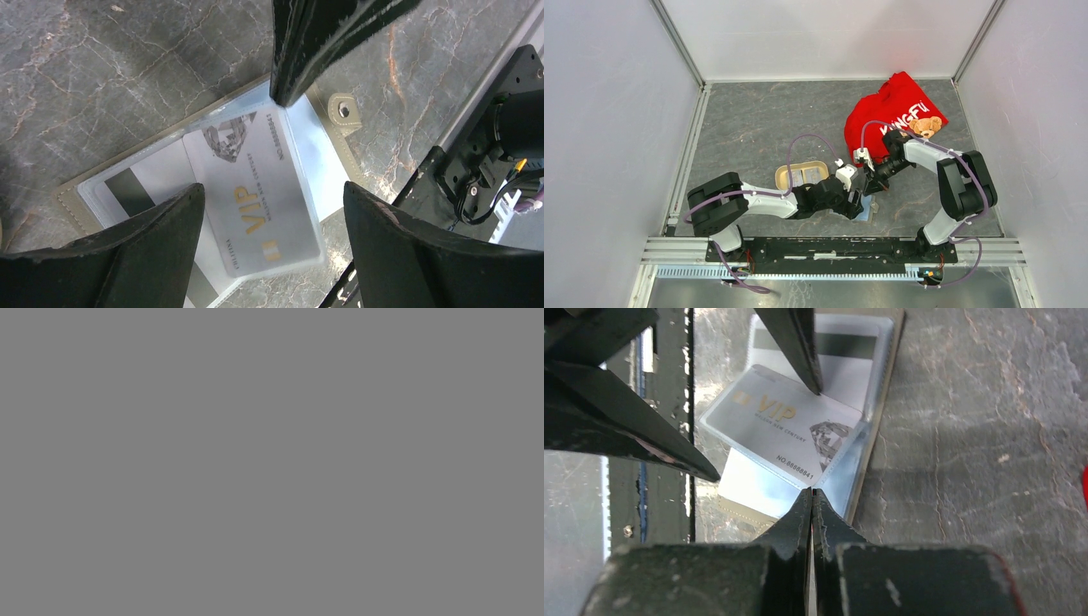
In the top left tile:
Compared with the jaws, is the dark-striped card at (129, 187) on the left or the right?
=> left
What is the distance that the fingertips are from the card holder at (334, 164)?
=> 6.8 centimeters
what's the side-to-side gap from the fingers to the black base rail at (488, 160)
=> right 20.0 centimeters
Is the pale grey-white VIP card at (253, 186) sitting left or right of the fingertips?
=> left
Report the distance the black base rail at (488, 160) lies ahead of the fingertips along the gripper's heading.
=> 7.7 centimeters
